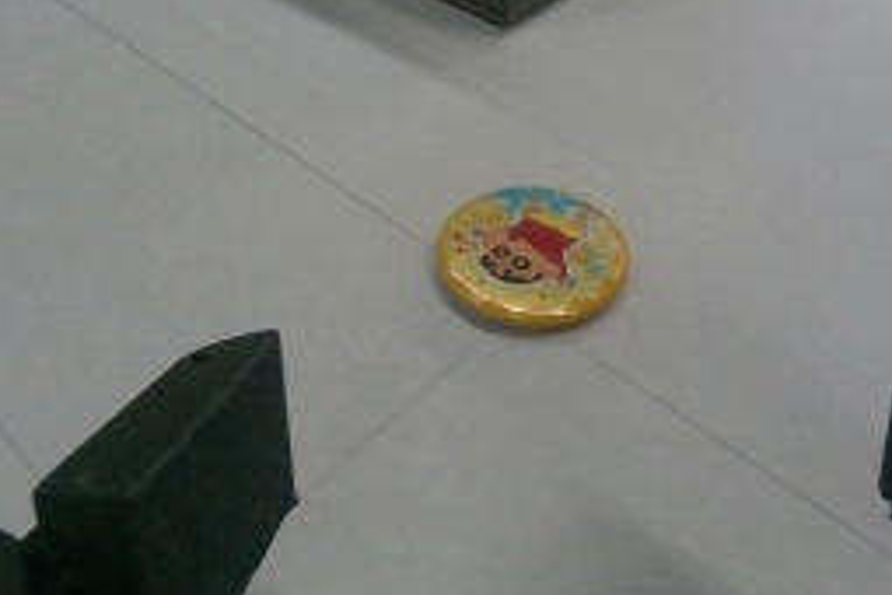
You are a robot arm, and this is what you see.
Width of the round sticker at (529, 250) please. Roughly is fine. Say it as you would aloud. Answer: forty-three millimetres
